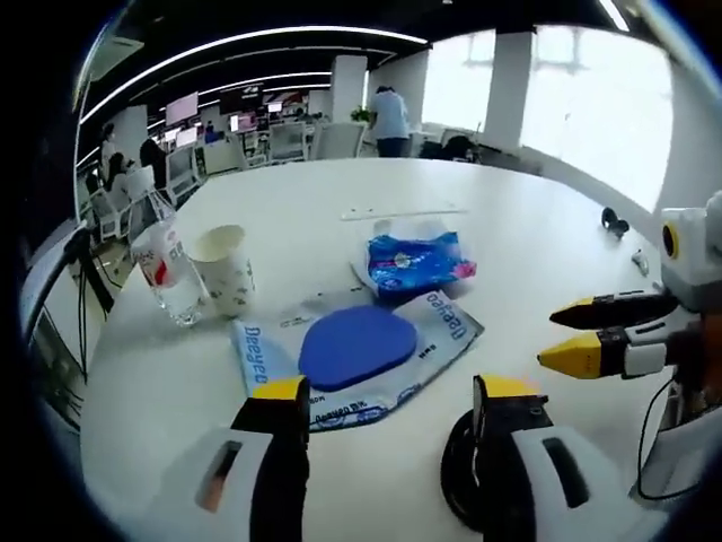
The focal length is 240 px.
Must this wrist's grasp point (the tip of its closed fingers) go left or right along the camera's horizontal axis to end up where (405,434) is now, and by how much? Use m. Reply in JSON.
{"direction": "right", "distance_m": 0.019}

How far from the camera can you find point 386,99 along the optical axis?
7.777ft

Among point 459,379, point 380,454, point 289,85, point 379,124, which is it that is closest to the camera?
point 380,454

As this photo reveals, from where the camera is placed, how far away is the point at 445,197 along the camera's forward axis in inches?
22.41

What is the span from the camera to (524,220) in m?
0.515

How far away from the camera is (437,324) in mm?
229

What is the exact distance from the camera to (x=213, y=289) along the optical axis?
19.1 centimetres

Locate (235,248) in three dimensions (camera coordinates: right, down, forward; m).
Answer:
(-0.136, -0.027, 0.187)

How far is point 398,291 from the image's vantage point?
0.240 m

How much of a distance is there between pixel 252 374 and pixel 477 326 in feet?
0.685

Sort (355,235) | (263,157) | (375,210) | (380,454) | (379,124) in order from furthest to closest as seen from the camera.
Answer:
(379,124) → (263,157) → (375,210) → (355,235) → (380,454)

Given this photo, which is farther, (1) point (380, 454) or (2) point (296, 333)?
(2) point (296, 333)

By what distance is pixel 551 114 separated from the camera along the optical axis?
1.641 meters

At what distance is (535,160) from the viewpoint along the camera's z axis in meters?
2.053

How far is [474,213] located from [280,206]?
432mm

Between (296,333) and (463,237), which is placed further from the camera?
(463,237)

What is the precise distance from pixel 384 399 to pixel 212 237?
0.776ft

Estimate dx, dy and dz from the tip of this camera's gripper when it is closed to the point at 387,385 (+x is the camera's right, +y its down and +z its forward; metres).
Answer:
(0.006, 0.037, 0.057)

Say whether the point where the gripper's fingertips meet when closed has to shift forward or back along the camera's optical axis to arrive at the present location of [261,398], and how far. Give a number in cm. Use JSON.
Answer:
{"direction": "back", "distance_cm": 4.2}

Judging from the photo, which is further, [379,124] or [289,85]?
[289,85]

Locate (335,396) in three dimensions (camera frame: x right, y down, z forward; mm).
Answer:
(-38, 93, 169)

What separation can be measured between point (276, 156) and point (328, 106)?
344.1cm

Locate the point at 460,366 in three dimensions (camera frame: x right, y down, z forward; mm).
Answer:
(72, 82, 204)

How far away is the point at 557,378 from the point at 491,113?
3.377 meters

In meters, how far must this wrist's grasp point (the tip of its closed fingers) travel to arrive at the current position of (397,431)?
0.073

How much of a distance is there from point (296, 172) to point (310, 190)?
231mm

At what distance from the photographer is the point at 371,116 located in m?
2.782
